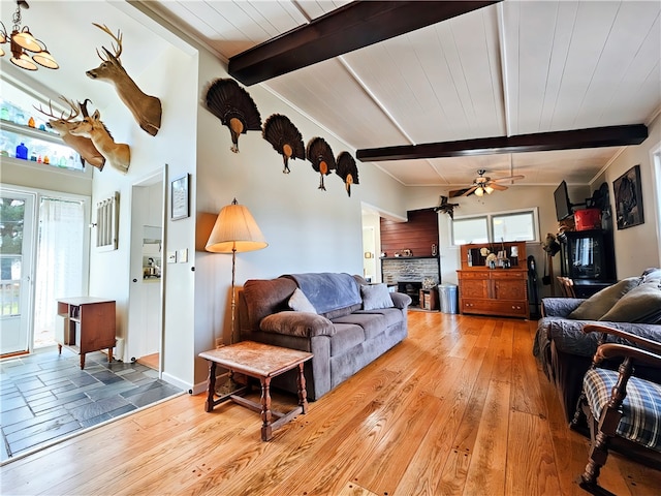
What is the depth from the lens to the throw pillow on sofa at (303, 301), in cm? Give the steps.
Edge pixels: (296, 288), (316, 314)
Actual span parallel to the image plane ≈ 33.4 cm
Span in pixels = √((316 - 296)² + (314 - 288)²) = 33 px
Focal length ≈ 280 px
Depth = focal length × actual span / span in pixels = 280 × 33.4 / 33 = 283.4 cm
